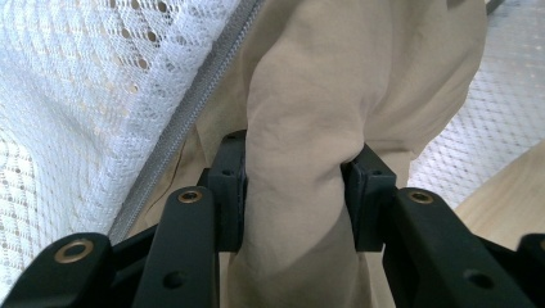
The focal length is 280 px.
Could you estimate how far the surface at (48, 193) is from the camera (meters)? About 0.155 meters
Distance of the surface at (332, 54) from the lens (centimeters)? About 7.2 centimeters
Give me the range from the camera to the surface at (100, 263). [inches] About 2.1 inches
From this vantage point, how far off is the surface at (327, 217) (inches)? About 2.9 inches
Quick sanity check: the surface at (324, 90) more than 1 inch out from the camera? Yes
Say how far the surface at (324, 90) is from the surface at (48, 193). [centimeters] About 16.7 centimeters
